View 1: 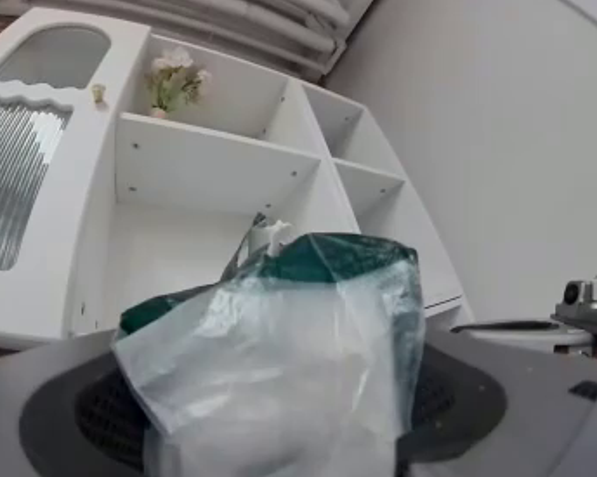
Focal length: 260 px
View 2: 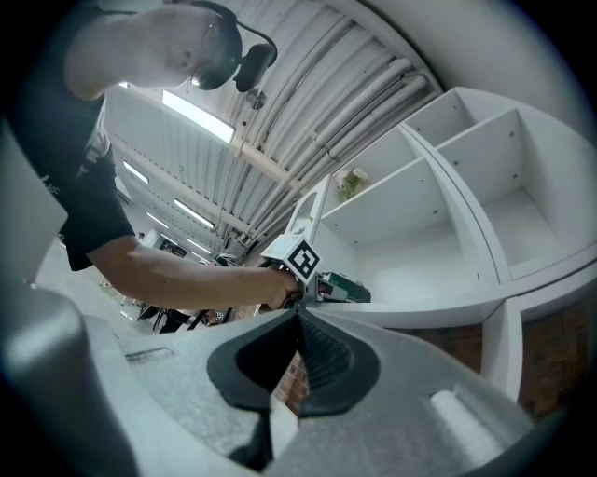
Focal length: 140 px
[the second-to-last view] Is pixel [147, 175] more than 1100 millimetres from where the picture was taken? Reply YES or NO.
NO
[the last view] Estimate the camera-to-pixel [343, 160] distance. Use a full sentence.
Pixel [343, 160] appears at a camera distance of 1246 millimetres.
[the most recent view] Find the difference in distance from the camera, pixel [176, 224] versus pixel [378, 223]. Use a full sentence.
The depth gap between pixel [378, 223] and the farther pixel [176, 224] is 4098 millimetres.
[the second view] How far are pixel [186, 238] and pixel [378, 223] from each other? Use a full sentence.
The Euclidean distance from pixel [186, 238] to pixel [378, 223] measures 6695 millimetres.
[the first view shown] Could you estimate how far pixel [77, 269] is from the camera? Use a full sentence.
The range from the camera to pixel [77, 269] is 224 millimetres.
